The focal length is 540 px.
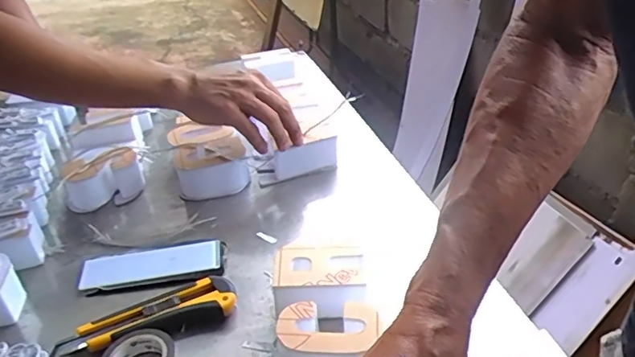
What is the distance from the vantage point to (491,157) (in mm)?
345

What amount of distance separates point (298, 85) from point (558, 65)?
49.6 centimetres

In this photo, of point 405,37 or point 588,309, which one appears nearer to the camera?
point 588,309

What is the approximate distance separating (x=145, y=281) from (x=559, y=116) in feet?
1.308

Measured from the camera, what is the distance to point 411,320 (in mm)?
299

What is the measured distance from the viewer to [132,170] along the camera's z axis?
25.72 inches

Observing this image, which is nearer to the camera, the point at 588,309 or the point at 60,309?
the point at 60,309

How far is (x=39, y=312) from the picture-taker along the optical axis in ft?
1.743

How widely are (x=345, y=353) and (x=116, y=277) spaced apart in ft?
0.825

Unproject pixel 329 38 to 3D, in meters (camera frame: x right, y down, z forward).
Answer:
(0.053, -0.638, 2.480)

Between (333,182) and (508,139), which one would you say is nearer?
(508,139)

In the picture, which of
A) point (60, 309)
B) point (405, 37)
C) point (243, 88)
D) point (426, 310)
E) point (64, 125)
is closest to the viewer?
point (426, 310)

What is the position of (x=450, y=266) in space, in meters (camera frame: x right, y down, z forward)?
(0.076, 0.050, 0.311)

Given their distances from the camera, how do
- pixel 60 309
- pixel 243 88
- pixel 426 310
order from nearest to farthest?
pixel 426 310
pixel 60 309
pixel 243 88

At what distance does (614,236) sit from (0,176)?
114.0 cm

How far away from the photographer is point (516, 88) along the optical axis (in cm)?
36.1

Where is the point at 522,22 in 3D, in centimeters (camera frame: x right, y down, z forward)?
(14.3, -10.9, 37.8)

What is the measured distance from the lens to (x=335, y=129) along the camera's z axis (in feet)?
2.220

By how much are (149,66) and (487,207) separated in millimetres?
425

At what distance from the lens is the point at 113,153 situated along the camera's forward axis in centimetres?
66.4

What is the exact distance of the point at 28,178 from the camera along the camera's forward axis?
2.041 ft

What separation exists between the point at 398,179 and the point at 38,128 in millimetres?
491

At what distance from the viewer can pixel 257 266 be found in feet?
1.809
